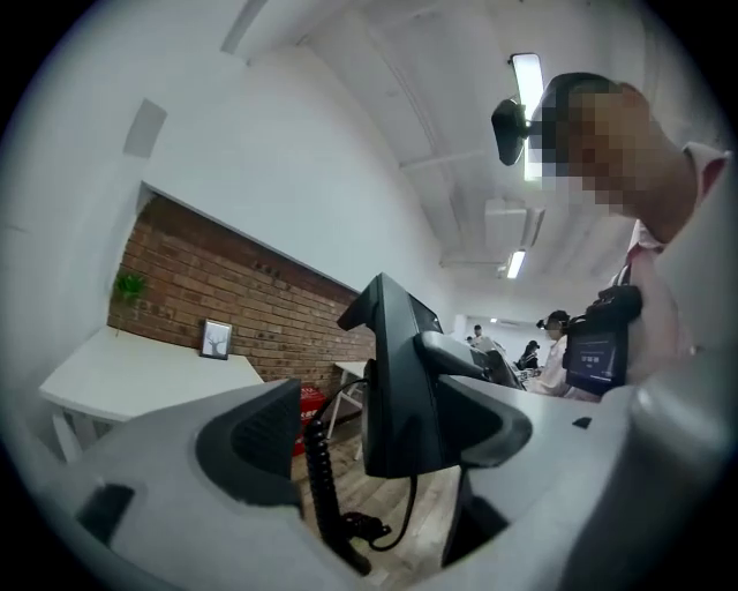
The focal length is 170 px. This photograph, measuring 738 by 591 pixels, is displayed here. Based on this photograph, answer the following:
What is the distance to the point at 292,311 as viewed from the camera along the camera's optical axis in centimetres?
116.6

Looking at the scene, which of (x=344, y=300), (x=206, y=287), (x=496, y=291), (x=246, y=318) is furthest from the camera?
(x=496, y=291)

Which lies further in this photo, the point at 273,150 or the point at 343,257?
the point at 343,257

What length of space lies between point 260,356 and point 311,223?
3.044ft

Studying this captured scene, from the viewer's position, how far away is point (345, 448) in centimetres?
125.0

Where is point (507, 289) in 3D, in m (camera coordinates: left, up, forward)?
(-3.142, 0.103, 3.328)

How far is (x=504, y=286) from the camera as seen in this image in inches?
132.55

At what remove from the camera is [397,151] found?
67.99 inches

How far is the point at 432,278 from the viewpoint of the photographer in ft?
9.834

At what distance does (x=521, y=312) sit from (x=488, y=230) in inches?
95.61

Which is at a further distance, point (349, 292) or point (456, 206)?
point (456, 206)

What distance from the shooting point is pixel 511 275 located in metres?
2.914

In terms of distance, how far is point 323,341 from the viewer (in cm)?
140.0

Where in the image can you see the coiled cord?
[317,473]

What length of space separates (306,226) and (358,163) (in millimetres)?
849

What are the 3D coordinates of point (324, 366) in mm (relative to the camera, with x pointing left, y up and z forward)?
(382, -631, 1420)

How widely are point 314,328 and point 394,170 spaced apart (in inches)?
76.80

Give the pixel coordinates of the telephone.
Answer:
(398, 381)

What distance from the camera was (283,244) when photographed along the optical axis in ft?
3.044
